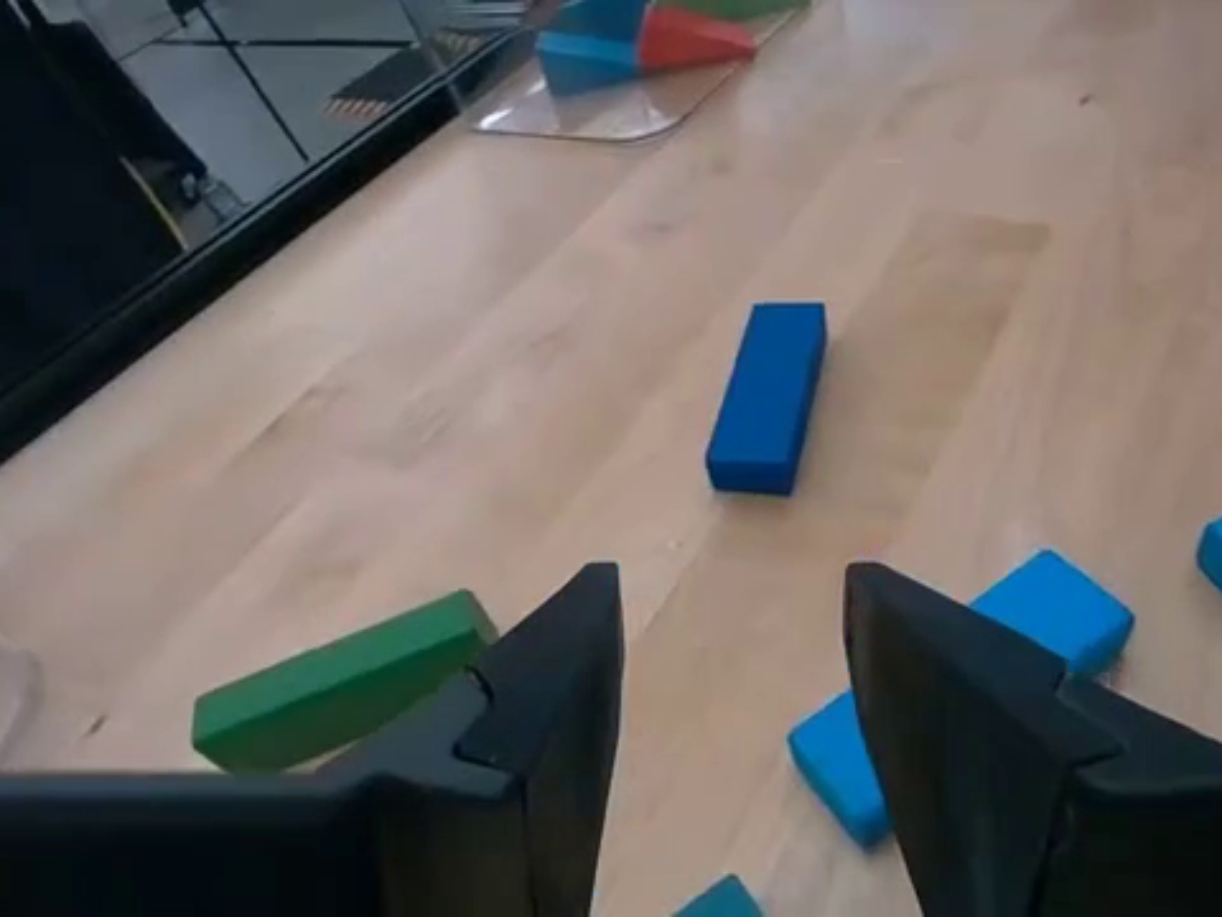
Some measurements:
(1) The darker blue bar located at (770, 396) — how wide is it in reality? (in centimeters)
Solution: 2.7
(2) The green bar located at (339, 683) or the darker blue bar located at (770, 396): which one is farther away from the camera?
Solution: darker blue bar
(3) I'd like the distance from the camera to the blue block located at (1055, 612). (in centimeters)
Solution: 17.9
